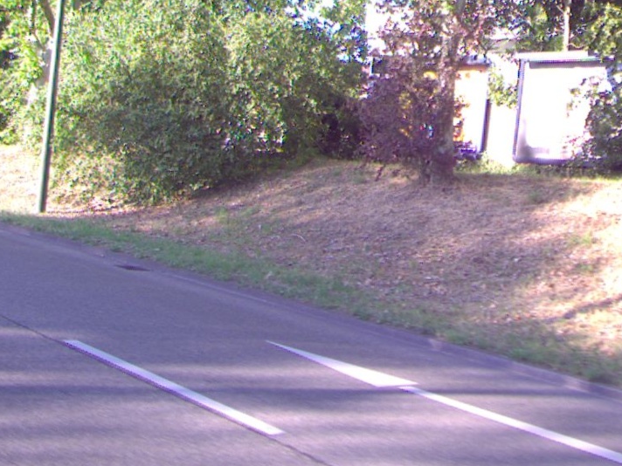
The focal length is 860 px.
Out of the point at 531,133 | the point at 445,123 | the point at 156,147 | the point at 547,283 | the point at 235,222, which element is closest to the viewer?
the point at 547,283

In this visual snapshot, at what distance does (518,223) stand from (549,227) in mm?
660

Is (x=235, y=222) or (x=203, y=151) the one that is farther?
(x=203, y=151)

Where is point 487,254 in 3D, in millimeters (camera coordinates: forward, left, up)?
(14107, -2920, -343)

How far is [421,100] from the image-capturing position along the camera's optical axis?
17.3 m

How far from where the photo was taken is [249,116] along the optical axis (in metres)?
21.5

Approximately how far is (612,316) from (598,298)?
30.5 inches

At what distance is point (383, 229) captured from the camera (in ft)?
53.9

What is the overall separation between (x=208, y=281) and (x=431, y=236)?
14.0ft

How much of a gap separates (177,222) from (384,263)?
719cm

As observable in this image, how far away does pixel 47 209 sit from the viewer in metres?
22.9

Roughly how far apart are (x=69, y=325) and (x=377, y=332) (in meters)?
3.50

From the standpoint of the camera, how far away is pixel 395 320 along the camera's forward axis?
10.6m

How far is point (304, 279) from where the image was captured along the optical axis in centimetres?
1337

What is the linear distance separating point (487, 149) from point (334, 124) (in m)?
6.75

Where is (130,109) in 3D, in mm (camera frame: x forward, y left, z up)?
(21259, 4077, 2770)

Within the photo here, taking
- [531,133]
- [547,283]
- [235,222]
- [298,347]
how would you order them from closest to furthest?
[298,347], [547,283], [235,222], [531,133]

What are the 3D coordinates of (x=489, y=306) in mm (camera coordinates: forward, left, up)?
(11496, -2414, -974)

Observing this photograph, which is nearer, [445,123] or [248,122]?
[445,123]

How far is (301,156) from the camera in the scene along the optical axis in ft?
76.0

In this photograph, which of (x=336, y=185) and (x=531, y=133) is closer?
(x=336, y=185)

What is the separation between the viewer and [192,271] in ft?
46.3

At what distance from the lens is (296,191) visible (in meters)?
20.8
